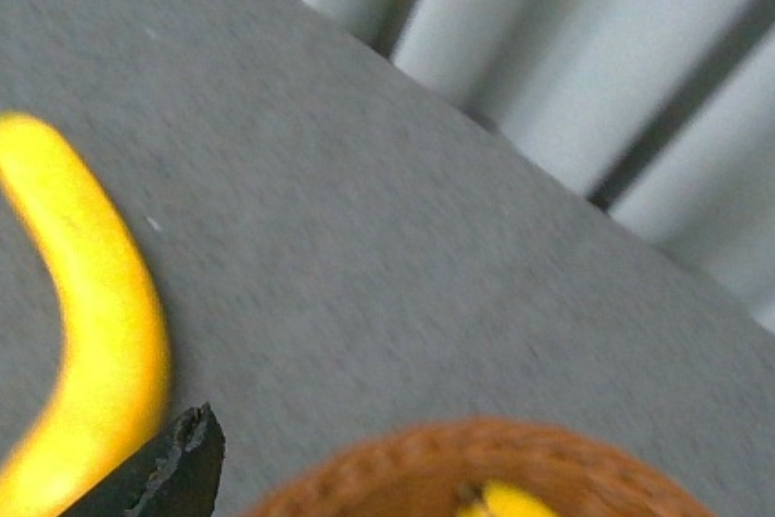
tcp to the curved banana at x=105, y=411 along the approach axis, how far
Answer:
11.6cm.
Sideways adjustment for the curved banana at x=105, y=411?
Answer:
Left 12.3cm.
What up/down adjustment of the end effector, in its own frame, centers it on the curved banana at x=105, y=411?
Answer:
Down 10.4cm.
